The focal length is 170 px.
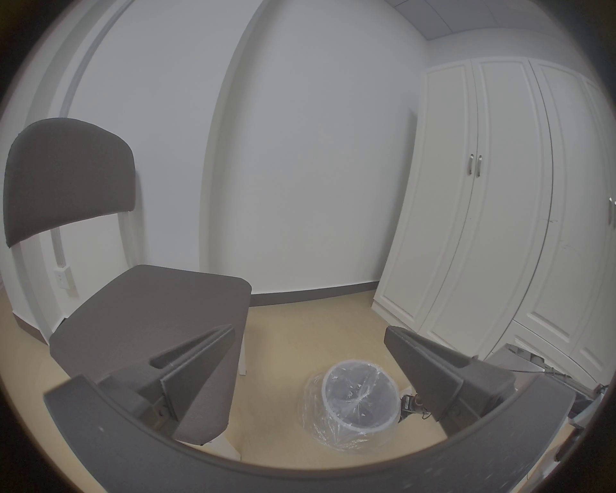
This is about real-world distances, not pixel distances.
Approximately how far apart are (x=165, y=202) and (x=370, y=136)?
1120 millimetres

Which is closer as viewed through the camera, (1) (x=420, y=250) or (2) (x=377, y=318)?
(1) (x=420, y=250)

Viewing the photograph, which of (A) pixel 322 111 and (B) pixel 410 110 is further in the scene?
(B) pixel 410 110

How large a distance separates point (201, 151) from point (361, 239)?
3.455ft

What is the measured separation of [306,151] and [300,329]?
950mm

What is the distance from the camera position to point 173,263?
0.452 meters

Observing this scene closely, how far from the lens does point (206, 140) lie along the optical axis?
37.8cm

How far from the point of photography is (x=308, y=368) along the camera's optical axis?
629 mm

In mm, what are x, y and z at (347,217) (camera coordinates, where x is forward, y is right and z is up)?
(1036, 247, 189)

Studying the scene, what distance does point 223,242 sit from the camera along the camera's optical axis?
2.499 feet

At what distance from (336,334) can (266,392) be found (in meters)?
0.499

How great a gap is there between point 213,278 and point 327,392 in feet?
1.506

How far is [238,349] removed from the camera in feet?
0.774

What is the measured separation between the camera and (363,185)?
1.002 metres

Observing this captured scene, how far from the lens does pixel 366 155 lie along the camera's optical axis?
3.060ft

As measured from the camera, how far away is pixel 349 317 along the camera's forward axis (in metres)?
1.030

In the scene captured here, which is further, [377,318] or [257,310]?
[377,318]

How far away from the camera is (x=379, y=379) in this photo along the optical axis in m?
0.408

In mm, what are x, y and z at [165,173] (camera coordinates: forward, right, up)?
(357, -412, 211)

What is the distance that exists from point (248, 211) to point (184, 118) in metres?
0.485

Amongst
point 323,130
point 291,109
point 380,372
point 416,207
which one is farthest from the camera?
point 416,207

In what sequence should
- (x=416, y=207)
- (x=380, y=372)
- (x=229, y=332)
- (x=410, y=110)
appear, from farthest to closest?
(x=410, y=110)
(x=416, y=207)
(x=380, y=372)
(x=229, y=332)

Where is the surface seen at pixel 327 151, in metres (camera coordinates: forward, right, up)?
(0.822, 0.102, 0.522)
